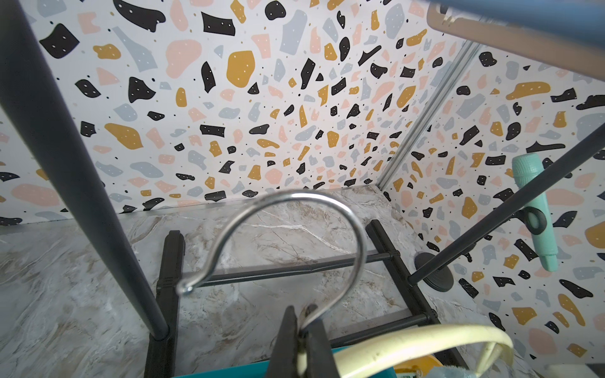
Prompt: hey which is further back, the spot at pixel 447,255 or the spot at pixel 355,134
Response: spot at pixel 355,134

Prompt: the depth at the spot at pixel 340,227 (centimeters)?
Response: 65.7

Prompt: Is the camera closer to the spot at pixel 546,152 than to the spot at pixel 112,293?
Response: No.

Prompt: If you measured from the camera, would the spot at pixel 136,303 or the spot at pixel 310,264 be closer?
Response: spot at pixel 136,303

Prompt: what's the real distance the spot at pixel 136,303 to the spot at pixel 112,293
Report lengths in centimeters.
Response: 22.5

